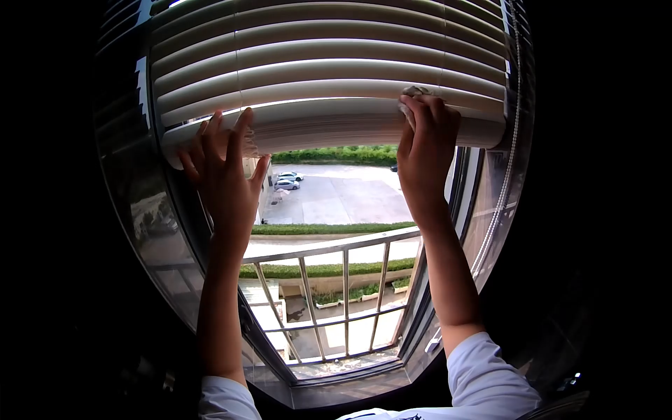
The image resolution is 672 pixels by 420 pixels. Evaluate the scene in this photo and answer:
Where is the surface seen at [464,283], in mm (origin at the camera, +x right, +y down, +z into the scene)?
(204, 123, 295)

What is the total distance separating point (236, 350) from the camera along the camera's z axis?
11.35 inches

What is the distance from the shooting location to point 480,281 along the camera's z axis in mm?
435

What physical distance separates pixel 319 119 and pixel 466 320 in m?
0.42

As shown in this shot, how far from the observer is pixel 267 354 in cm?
62.4

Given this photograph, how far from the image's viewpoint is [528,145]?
0.26 m

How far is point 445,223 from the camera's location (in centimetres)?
27.4

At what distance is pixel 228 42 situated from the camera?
0.617 ft

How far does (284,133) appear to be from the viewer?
0.28 metres

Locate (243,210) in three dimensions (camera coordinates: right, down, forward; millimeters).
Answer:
(-127, 1, 263)

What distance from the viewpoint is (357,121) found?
0.28 m

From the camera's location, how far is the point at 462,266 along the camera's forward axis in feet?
0.97

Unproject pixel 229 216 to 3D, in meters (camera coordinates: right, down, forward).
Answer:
(-0.145, 0.009, 0.255)
